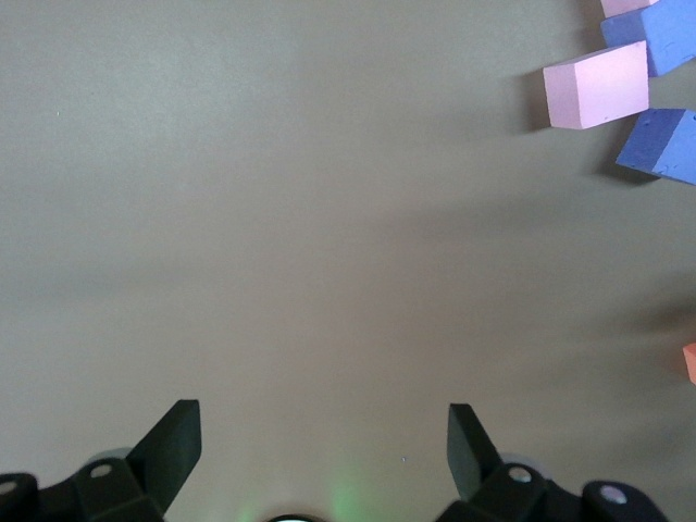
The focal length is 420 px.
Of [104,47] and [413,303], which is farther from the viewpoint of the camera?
[413,303]

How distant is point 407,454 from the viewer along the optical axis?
610mm

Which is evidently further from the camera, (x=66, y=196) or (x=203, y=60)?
(x=66, y=196)

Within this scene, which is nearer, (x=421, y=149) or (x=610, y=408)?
(x=421, y=149)

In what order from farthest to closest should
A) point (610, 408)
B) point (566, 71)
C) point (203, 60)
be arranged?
point (610, 408) → point (203, 60) → point (566, 71)

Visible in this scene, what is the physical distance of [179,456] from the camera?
135 mm

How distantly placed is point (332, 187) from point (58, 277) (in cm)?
34.1

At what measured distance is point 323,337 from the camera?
1.754 ft

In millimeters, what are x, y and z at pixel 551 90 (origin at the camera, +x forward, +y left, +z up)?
(427, -205, 179)

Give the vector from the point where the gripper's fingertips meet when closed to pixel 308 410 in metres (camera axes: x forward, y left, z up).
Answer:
(0.411, 0.048, -0.135)

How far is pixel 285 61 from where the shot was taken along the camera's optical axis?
0.418 metres

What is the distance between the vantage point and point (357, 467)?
615mm

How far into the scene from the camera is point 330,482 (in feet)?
2.051

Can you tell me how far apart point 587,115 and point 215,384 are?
1.720 feet

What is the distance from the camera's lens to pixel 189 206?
0.468 metres

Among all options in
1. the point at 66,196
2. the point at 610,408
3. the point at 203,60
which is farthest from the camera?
the point at 610,408

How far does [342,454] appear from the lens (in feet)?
1.987

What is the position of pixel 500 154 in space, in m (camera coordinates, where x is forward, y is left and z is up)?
(0.459, -0.163, 0.121)

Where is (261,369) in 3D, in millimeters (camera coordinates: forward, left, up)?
(549, 117, -134)

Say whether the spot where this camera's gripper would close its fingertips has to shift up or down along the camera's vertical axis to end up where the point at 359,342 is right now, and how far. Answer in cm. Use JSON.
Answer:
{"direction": "down", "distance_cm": 3.5}

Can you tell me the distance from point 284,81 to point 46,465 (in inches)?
24.48

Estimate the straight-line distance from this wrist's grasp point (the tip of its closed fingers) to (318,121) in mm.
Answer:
350

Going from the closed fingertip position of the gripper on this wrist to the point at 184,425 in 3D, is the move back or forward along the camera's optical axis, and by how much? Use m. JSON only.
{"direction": "back", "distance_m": 0.026}

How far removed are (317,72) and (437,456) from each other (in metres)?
0.535

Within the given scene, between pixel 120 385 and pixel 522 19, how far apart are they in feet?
2.087

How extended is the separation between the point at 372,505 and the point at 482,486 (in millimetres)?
625

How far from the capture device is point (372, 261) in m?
0.499
